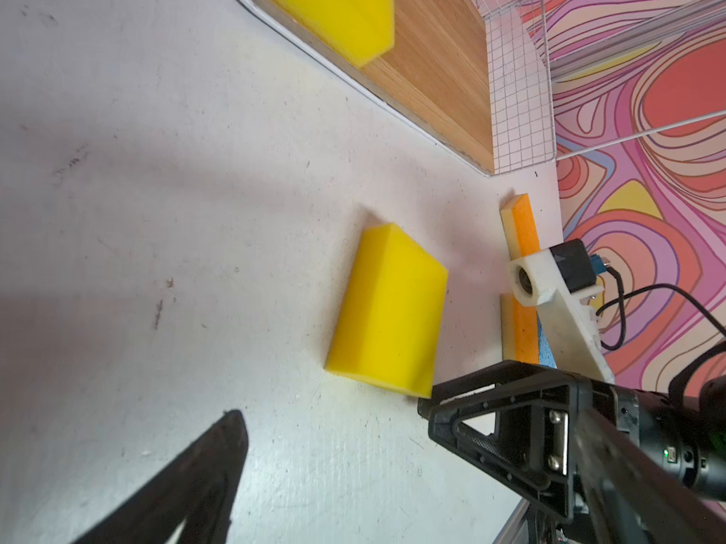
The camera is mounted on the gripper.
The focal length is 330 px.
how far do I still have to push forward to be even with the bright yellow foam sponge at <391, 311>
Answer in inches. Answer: 3.7 in more.
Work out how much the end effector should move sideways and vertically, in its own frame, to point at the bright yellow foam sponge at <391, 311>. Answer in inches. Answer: The gripper should go 0.3 in to the left and 1.3 in down.
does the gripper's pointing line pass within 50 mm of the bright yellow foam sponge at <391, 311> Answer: Yes.
